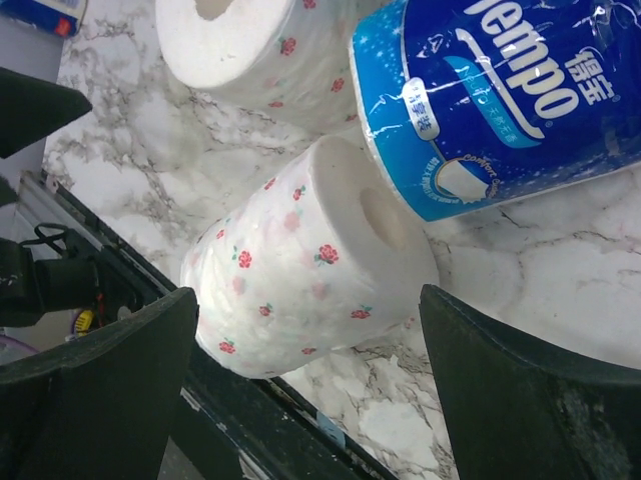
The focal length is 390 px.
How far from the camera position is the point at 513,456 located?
7.6 cm

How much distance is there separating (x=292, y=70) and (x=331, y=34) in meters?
0.026

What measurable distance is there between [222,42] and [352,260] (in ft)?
0.420

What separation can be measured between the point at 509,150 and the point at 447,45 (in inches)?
1.78

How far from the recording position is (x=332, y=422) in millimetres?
311

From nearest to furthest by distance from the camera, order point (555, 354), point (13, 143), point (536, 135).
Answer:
point (555, 354), point (536, 135), point (13, 143)

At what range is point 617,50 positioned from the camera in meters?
0.119

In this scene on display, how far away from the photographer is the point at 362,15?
0.696 ft

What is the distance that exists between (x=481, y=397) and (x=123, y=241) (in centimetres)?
47.2

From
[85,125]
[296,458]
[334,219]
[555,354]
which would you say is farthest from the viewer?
[85,125]

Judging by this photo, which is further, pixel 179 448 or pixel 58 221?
pixel 58 221

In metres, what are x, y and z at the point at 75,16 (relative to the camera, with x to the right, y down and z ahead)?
(-0.325, -0.297, 0.510)

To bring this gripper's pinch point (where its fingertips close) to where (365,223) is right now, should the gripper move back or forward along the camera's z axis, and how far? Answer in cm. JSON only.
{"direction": "forward", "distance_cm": 4.4}

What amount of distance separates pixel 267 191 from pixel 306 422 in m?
0.212

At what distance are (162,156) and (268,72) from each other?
0.266m

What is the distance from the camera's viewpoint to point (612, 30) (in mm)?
118

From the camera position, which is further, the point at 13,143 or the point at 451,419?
the point at 13,143

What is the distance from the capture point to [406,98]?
15.3 centimetres

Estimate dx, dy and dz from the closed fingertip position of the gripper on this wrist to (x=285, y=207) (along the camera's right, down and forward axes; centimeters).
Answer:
(-1.2, -3.6, 3.8)

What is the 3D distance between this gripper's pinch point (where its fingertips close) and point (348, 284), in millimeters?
33

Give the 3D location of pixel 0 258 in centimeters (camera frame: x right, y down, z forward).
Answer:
(-32.7, 1.7, 39.4)

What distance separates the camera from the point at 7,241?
409 mm

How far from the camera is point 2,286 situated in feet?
1.258

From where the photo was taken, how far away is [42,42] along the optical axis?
572 millimetres

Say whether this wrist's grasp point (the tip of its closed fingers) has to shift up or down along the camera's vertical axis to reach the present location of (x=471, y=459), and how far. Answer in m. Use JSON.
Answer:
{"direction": "down", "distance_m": 0.035}

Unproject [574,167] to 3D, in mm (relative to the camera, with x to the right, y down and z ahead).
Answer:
(97, -29, 150)
